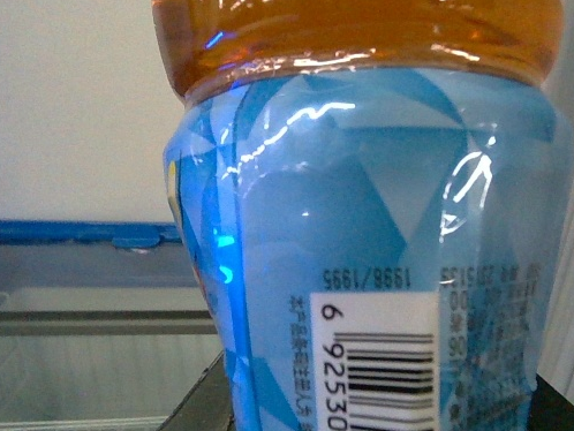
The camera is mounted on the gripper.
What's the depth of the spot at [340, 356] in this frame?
~5.8 cm
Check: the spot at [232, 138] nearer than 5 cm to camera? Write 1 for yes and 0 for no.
0
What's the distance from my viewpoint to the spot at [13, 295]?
~63.9 cm
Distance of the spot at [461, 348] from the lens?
~5.7 cm
